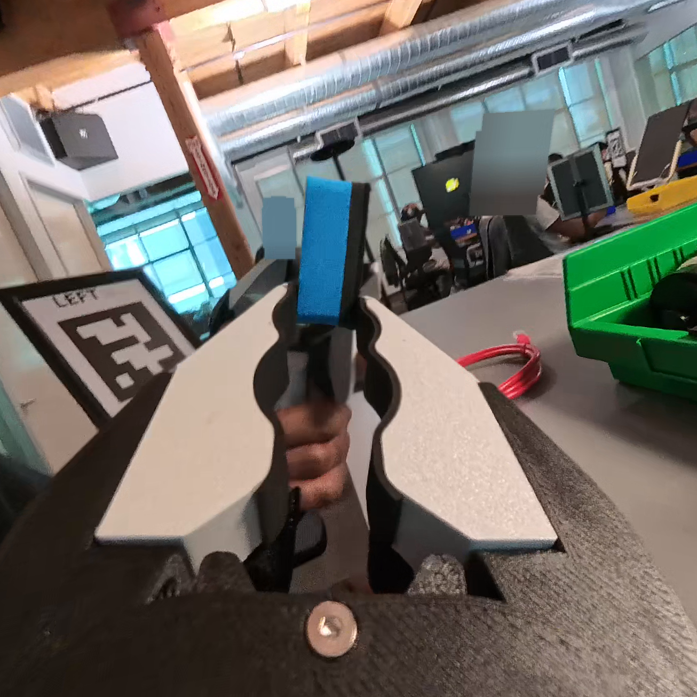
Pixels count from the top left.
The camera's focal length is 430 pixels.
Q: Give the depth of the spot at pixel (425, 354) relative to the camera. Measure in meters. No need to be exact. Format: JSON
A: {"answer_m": 0.10}
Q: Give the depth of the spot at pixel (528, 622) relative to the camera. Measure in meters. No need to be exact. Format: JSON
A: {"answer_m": 0.05}
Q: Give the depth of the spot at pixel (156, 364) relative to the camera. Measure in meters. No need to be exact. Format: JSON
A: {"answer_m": 0.67}
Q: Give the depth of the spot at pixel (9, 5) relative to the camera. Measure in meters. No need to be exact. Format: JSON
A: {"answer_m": 2.58}
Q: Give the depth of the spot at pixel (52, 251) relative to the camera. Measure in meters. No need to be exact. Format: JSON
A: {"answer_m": 3.05}
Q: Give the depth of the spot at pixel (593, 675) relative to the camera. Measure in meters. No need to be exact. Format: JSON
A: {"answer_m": 0.05}
